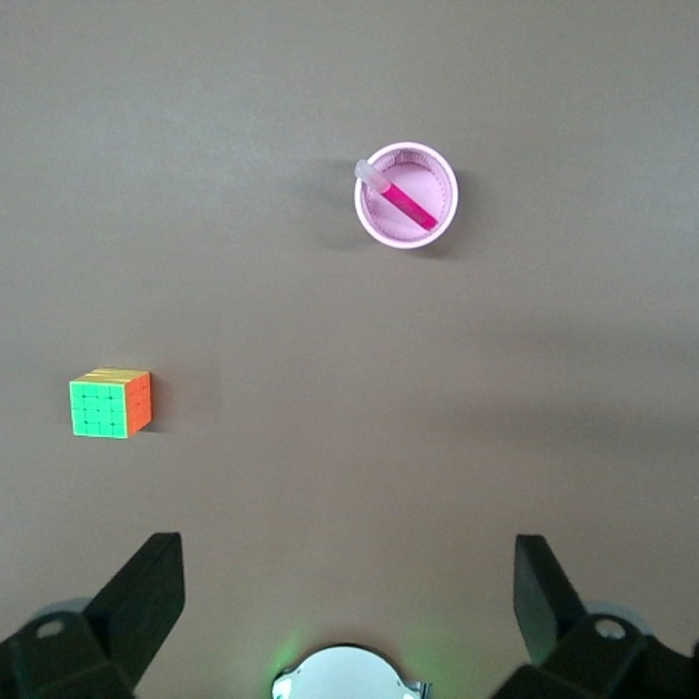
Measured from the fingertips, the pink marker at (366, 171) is 383 millimetres away.
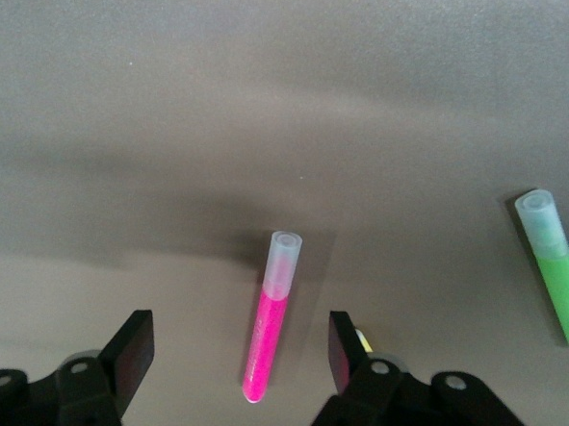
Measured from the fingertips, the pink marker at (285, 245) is 50 millimetres away.
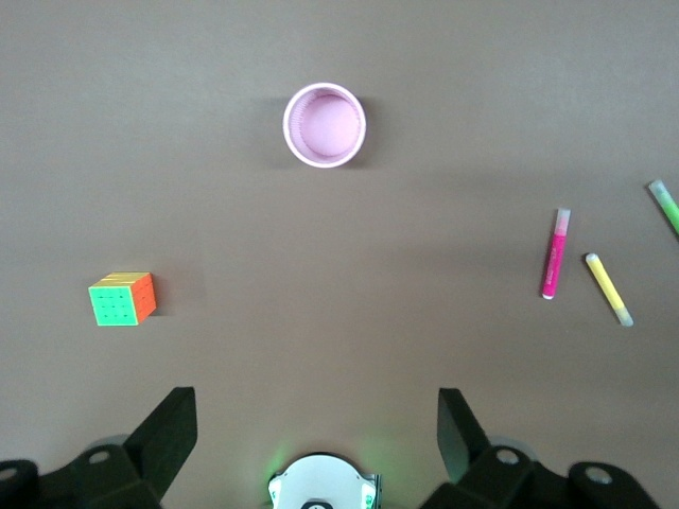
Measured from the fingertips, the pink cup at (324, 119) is 442 millimetres away.
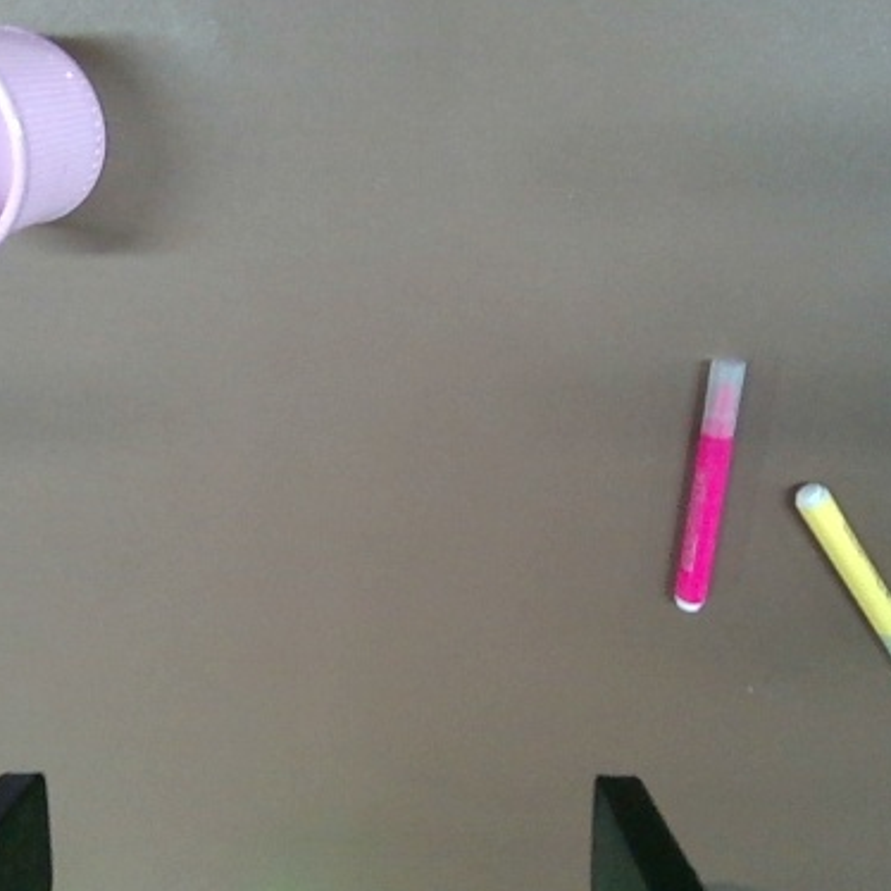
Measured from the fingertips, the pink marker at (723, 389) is 334 millimetres away.
